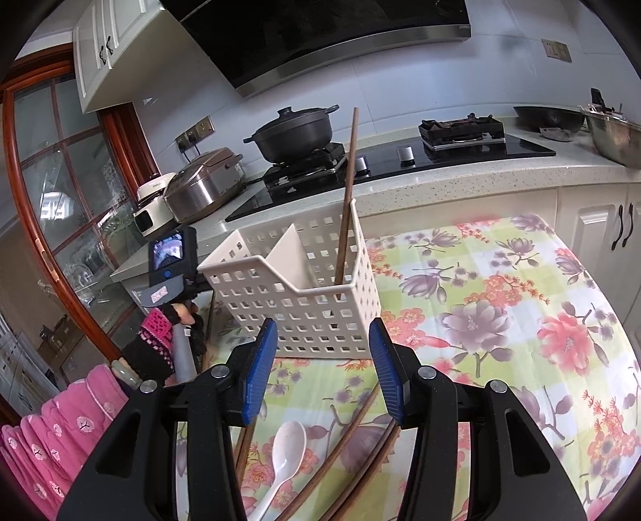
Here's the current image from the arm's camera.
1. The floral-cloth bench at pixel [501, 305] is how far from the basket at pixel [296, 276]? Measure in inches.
9.5 in.
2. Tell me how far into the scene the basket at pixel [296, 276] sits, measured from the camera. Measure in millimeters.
254 mm.
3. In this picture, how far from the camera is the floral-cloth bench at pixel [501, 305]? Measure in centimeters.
23.2 cm.
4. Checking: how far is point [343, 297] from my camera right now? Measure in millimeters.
203 mm.
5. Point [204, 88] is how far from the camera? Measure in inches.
32.8 in.
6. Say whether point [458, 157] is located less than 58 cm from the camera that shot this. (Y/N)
Y.
